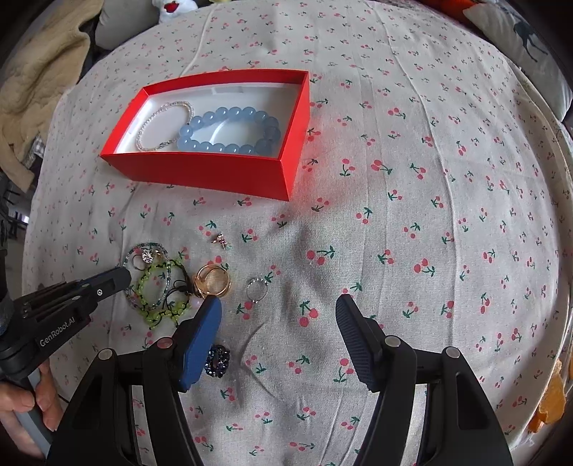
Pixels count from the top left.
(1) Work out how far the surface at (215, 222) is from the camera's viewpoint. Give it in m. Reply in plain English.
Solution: About 0.188 metres from the camera.
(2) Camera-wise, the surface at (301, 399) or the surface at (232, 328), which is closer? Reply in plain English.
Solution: That would be the surface at (301, 399).
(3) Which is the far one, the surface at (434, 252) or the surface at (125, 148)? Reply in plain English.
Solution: The farther one is the surface at (125, 148).
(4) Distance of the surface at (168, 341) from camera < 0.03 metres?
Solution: no
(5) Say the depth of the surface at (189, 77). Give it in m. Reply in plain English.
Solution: The camera is 0.169 metres from the surface at (189, 77).
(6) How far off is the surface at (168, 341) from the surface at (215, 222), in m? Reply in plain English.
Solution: Around 0.130 metres, point to point.
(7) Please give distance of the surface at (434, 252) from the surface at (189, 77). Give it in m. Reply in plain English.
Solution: About 0.292 metres apart.
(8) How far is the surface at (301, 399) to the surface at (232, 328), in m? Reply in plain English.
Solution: approx 0.080 metres
